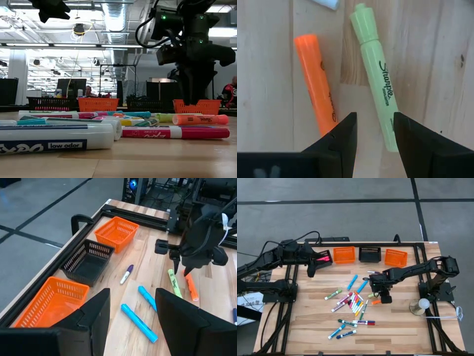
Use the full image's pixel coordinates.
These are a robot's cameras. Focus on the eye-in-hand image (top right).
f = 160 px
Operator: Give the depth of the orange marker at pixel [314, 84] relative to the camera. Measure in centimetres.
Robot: 13.1 centimetres.
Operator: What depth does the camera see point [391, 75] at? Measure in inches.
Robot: 5.5 inches.
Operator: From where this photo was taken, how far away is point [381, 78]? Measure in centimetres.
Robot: 12.7 centimetres.
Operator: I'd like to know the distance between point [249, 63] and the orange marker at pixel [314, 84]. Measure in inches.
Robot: 2.8 inches.
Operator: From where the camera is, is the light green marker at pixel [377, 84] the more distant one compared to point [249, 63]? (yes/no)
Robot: No.
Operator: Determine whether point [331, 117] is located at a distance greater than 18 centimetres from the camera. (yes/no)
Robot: No.
